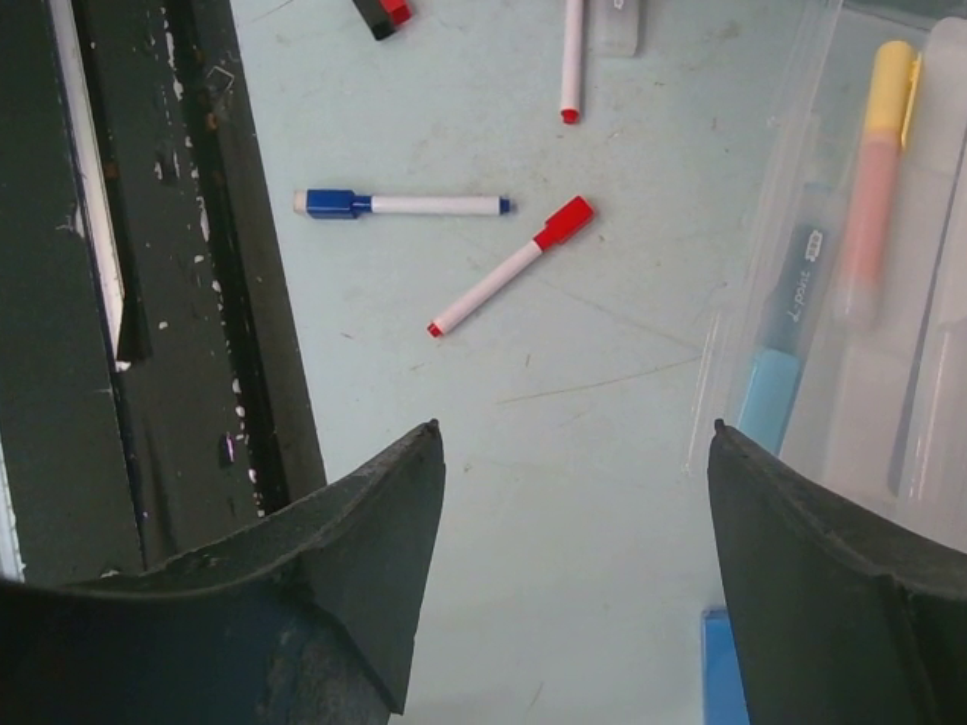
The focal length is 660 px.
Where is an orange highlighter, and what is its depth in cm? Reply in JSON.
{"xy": [896, 72], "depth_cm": 26.1}
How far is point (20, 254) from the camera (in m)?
0.336
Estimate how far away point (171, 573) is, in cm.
7.2
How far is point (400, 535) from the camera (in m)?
0.112
